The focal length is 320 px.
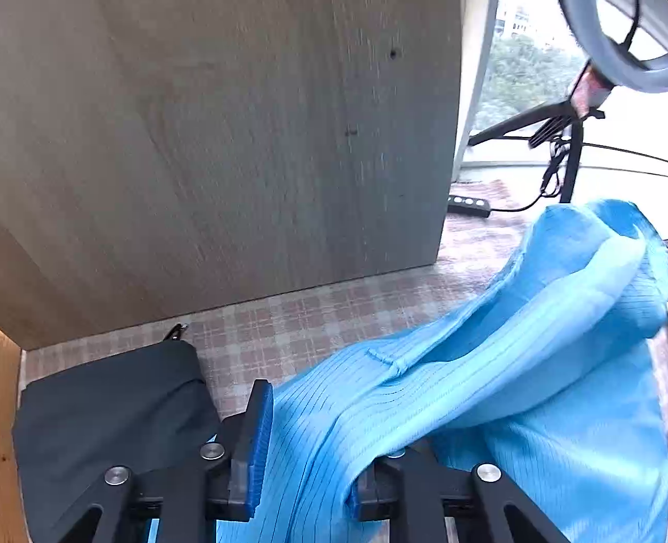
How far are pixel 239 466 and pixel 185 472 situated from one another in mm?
13

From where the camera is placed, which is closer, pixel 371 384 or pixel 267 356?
pixel 371 384

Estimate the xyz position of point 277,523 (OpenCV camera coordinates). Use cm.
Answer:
(-1.6, 8.1, 7.9)

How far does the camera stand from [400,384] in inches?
3.88

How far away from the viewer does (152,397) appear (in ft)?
0.69

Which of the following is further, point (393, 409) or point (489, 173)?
point (489, 173)

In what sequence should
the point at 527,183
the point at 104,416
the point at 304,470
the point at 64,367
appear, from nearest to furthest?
the point at 304,470 < the point at 104,416 < the point at 64,367 < the point at 527,183

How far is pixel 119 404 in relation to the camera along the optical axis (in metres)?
0.19

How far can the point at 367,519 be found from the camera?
6.1 cm

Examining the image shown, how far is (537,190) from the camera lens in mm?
328

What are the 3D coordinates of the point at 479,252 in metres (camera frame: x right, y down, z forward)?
(0.141, -0.020, 0.286)

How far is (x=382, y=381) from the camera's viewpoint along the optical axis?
0.10 m

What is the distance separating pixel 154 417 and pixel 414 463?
8.59 inches

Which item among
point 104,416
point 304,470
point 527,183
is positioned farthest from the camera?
point 527,183

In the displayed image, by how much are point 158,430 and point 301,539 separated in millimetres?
180

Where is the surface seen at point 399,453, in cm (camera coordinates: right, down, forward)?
(1.9, 4.9, 7.6)

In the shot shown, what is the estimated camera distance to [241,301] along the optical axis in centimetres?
27.4

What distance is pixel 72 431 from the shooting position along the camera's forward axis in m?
0.17

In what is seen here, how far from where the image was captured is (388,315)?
0.26 meters

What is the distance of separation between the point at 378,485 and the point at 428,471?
0.01m

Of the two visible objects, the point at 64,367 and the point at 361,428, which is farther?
the point at 64,367

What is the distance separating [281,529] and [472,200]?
33.1 cm

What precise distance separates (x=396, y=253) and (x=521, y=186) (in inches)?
8.21
